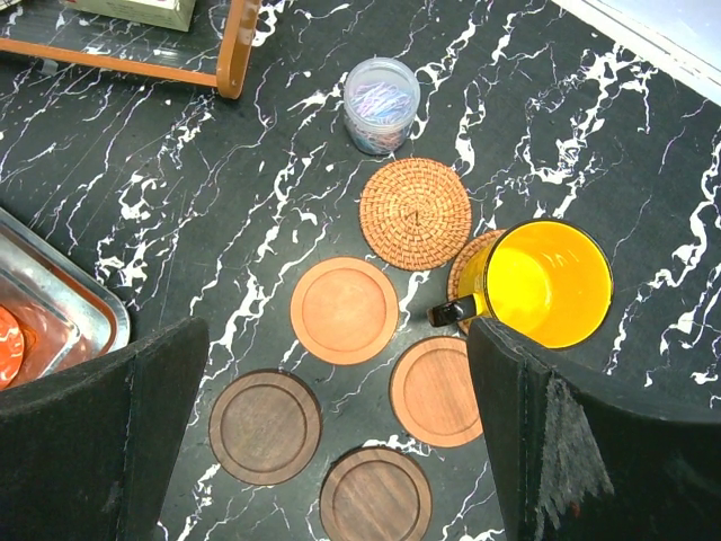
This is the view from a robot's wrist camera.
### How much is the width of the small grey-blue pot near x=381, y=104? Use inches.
2.3in

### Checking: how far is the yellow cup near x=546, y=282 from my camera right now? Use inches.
14.4in

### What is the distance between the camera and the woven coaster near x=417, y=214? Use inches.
15.0in

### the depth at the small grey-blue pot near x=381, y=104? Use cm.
34.5cm

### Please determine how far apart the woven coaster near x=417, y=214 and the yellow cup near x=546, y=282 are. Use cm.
12.2cm

